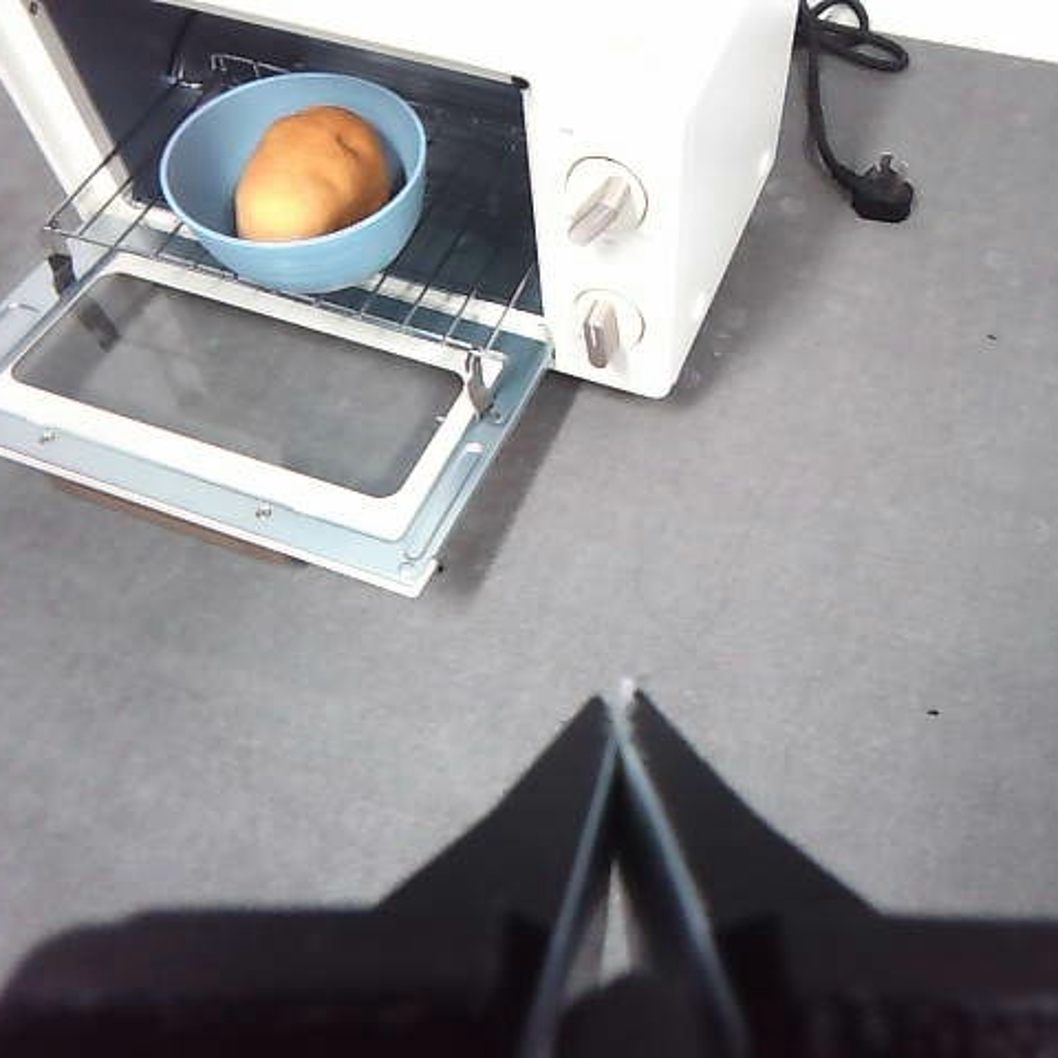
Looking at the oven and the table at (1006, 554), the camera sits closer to the oven.
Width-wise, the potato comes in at 68 millimeters.
